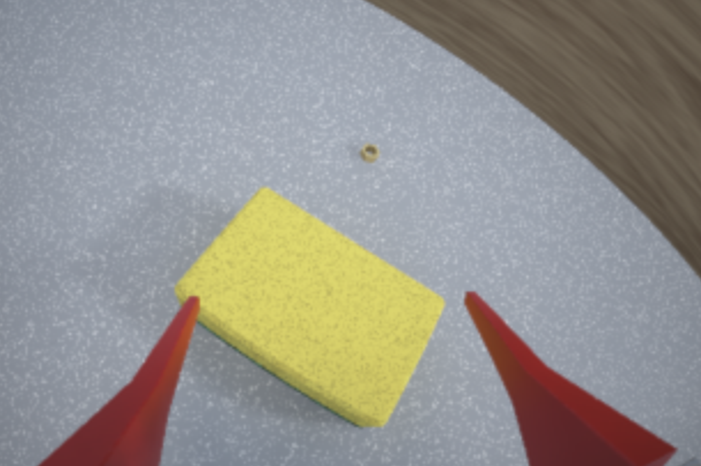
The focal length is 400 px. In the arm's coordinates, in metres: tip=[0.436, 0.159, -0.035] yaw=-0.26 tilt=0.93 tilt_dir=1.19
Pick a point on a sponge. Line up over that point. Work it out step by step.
Sponge: at (313, 308)
Where the gripper would land, going straight down: (311, 332)
Offset right in the picture ≈ 0.002 m
Offset up in the picture ≈ 0.010 m
Picture right, in the arm's axes = (cos(yaw), sin(yaw)) = (cos(-0.26), sin(-0.26)) = (0.966, -0.257)
Picture up, in the arm's axes = (-sin(yaw), cos(yaw)) = (0.257, 0.966)
Move = offset right × picture right + offset up × picture up = 0.002 × (0.966, -0.257) + 0.010 × (0.257, 0.966) = (0.005, 0.009) m
Target = tip + move = (0.436, 0.159) + (0.005, 0.009) = (0.441, 0.168) m
Distance to move = √(0.005² + 0.009²) = 0.010 m
Lined up to begin with (within 0.02 m)? 0.010 < 0.02, so yes
